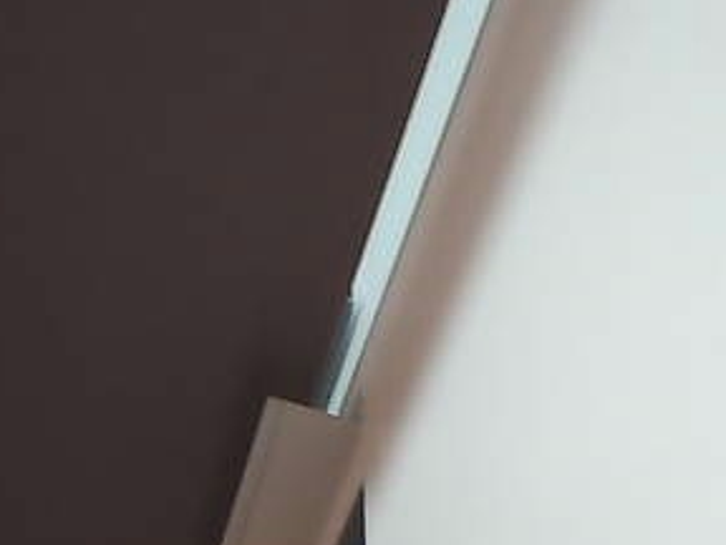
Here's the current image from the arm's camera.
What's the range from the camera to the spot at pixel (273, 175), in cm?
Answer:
57.0 cm
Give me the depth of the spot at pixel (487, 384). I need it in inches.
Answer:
17.5 in
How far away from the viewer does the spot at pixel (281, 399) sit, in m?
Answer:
0.676 m
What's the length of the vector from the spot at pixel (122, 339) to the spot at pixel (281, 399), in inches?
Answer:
3.7 in
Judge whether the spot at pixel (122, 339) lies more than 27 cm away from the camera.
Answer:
yes
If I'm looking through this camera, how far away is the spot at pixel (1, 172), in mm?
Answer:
564 mm
